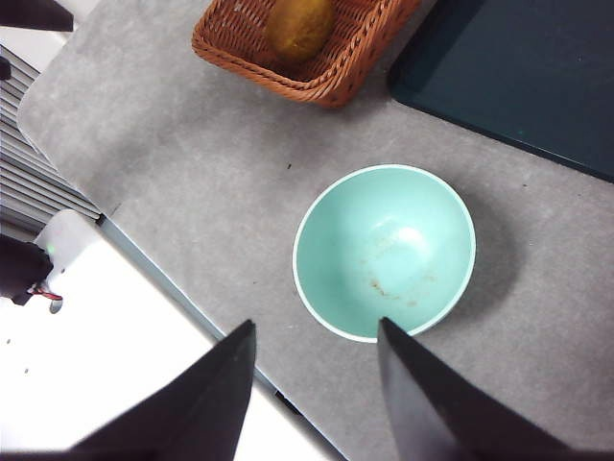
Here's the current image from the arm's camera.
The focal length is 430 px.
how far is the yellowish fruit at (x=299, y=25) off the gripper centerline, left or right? Approximately 0.5 inches left.
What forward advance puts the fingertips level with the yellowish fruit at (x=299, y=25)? 12.6 inches or so.
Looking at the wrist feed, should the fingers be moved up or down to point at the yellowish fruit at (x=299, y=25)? In the picture, up.
